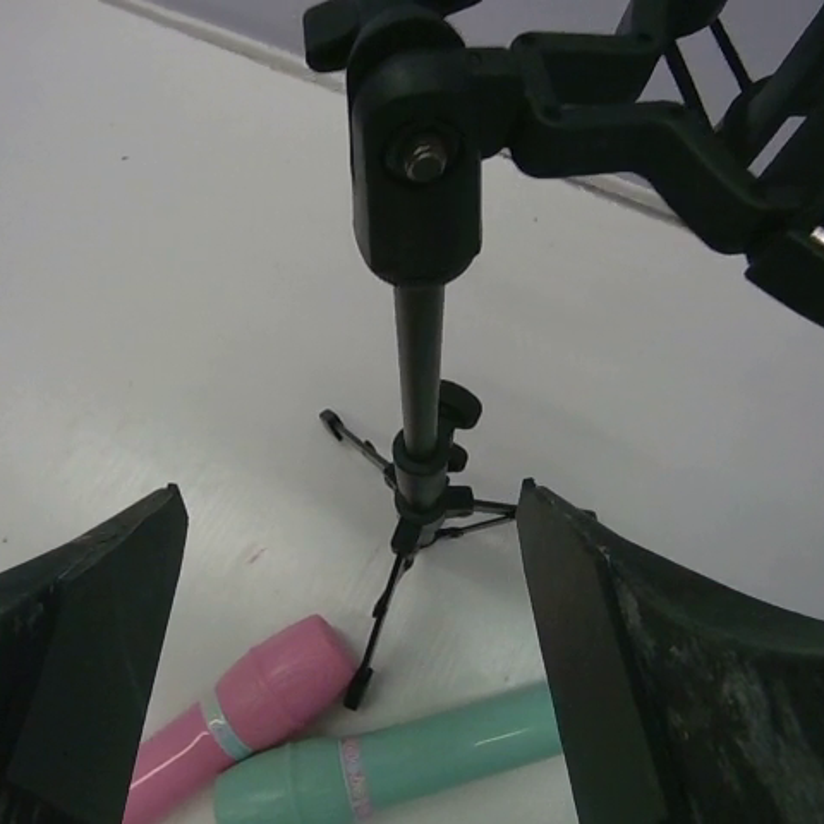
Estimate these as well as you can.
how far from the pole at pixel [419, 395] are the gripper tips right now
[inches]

1.5 inches

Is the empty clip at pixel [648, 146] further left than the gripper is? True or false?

false

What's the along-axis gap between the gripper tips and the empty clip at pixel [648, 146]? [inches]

0.3 inches

